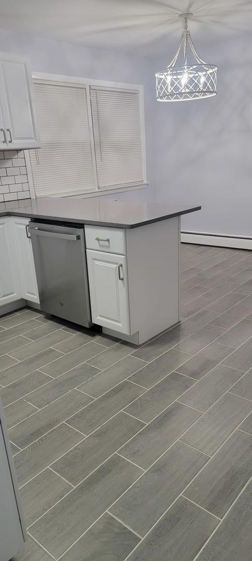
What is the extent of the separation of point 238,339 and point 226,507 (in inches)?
56.9

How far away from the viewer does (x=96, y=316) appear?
2.86 meters

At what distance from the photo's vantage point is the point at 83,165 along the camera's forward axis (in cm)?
462

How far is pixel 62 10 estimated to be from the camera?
126 inches

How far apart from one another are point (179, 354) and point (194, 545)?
1338 mm

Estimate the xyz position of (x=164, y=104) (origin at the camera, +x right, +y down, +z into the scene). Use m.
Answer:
(0.51, -2.37, 5.41)

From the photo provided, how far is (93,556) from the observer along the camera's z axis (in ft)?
4.50

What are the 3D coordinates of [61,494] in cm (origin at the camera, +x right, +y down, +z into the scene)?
(-26, 87, 163)

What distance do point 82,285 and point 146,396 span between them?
0.96m

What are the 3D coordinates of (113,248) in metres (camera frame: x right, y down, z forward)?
(-0.08, -0.21, 2.55)

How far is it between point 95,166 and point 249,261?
2.13 m

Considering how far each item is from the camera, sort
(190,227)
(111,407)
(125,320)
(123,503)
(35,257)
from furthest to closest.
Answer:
1. (190,227)
2. (35,257)
3. (125,320)
4. (111,407)
5. (123,503)

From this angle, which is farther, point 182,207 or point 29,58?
point 29,58

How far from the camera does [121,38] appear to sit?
4.16m

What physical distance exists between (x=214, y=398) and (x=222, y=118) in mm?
3899

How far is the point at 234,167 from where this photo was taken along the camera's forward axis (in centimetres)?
501

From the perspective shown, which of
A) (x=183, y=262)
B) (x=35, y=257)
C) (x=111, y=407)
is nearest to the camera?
(x=111, y=407)

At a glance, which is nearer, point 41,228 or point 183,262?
point 41,228

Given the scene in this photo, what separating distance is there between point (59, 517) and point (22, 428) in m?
0.59

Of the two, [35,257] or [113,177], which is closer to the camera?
[35,257]

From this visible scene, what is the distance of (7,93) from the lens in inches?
128

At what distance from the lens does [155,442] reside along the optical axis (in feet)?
6.16

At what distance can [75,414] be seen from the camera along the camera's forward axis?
2.11 metres
